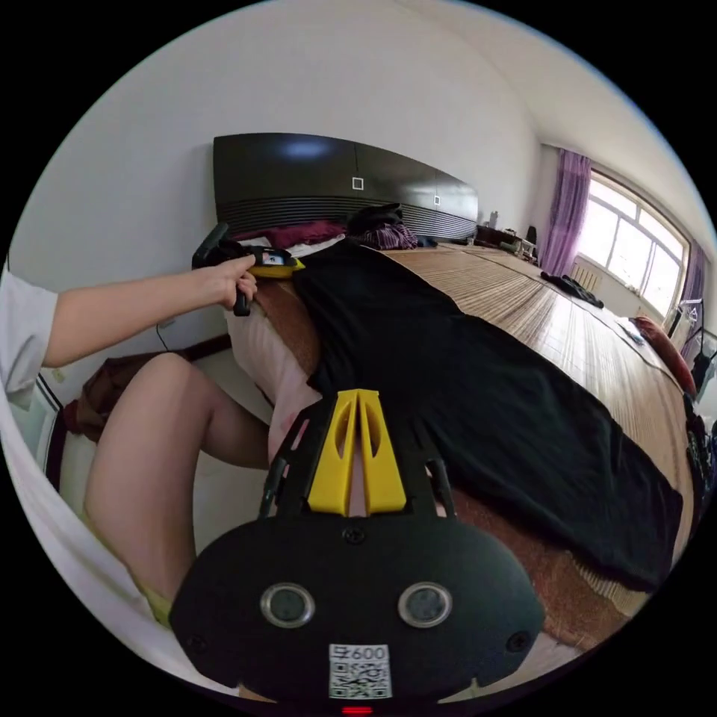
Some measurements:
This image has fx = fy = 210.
How far is the point at (432, 296) located from the point at (291, 331) in centimetres? Roughly is fine.
Answer:
Somewhere around 31 cm.
how far the point at (213, 492) from the point at (210, 311)
Answer in centimetres. Roughly is fine.
Answer:
Somewhere around 109 cm.
distance from camera to the point at (432, 296) in centimetres? Roughly is fine.
Answer:
Approximately 44 cm.
which is deeper the point at (484, 415) or the point at (413, 238)
Answer:
The point at (413, 238) is farther.
I want the one farther from the camera, the point at (291, 331) or the point at (202, 490).
Answer:
The point at (202, 490) is the more distant one.
